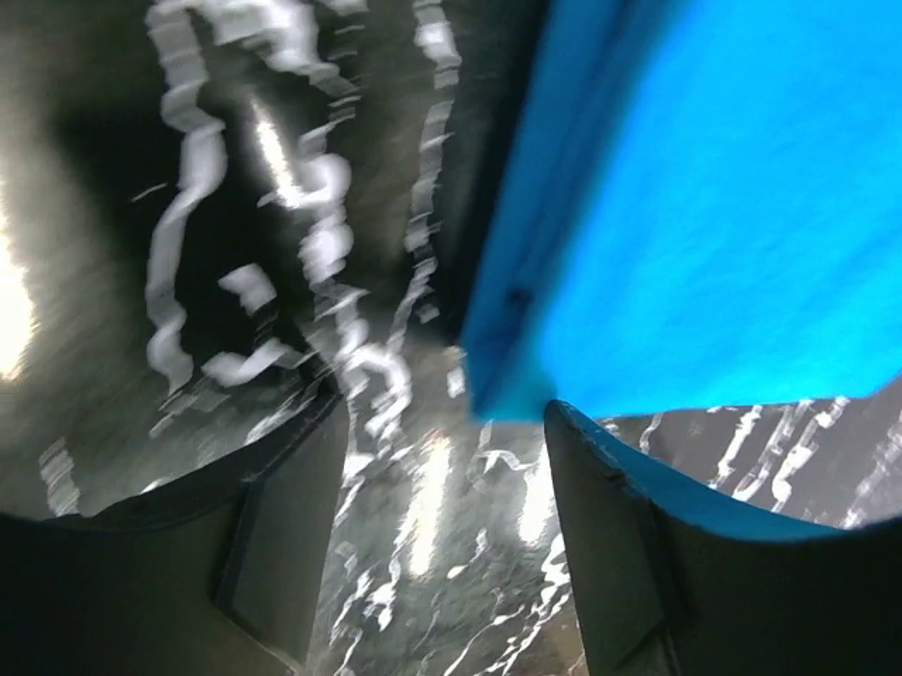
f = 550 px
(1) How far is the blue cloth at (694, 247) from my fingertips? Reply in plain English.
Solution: That's about 7.8 centimeters.
